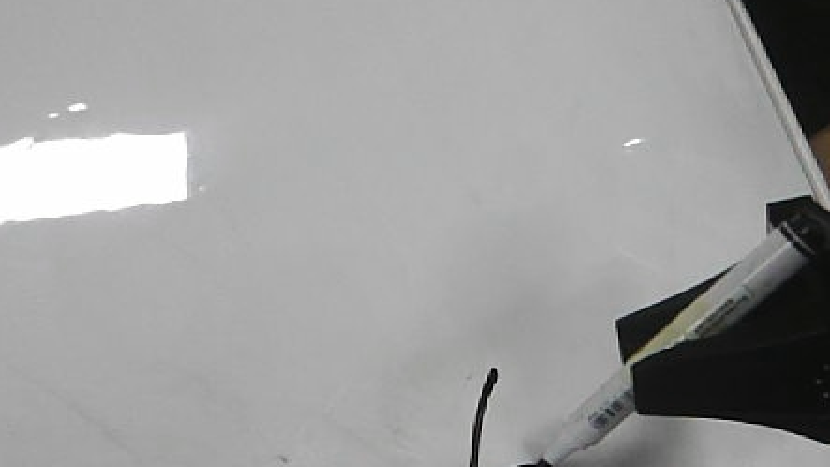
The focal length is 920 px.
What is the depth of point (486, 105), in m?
0.390
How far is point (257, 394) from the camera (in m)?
0.273
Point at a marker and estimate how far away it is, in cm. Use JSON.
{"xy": [780, 256], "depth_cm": 29.9}
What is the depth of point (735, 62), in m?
0.580
